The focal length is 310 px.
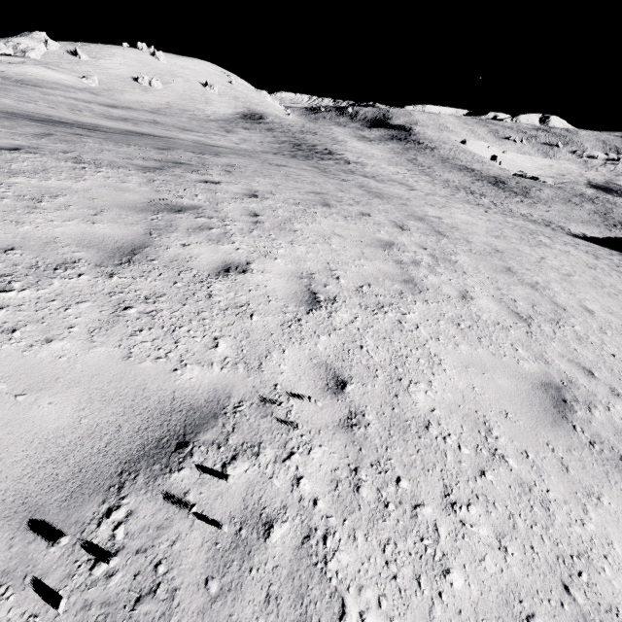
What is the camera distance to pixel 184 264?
3.69 metres

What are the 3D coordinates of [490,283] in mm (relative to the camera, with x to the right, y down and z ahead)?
(4011, -620, 6957)

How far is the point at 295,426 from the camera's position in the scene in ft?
7.58

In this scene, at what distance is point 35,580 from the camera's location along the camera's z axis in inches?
51.6

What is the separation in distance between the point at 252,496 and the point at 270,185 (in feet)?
27.6

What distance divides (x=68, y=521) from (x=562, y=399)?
469 centimetres

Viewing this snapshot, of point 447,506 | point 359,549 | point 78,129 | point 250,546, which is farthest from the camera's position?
point 78,129

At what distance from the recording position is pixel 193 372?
2.44 meters

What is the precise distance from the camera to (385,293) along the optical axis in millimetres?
4672

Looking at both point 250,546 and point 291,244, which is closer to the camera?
point 250,546

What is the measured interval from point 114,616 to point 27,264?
118 inches

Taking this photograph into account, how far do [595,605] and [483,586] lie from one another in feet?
2.47

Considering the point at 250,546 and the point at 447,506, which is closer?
the point at 250,546

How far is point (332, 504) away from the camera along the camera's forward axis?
75.6 inches

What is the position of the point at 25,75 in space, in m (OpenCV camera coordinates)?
(-63.00, -52.05, 68.69)

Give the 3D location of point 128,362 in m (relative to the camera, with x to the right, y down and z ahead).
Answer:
(-1.37, 0.38, 2.34)

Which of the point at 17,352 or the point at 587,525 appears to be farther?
the point at 587,525

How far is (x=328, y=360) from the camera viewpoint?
3.03 m

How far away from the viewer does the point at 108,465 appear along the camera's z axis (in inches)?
68.7

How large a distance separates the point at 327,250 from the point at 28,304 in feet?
13.1

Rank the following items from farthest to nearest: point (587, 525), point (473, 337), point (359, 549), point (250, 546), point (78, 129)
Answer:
point (78, 129), point (473, 337), point (587, 525), point (359, 549), point (250, 546)

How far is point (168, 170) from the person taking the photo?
6.98 meters

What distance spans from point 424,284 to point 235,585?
495cm
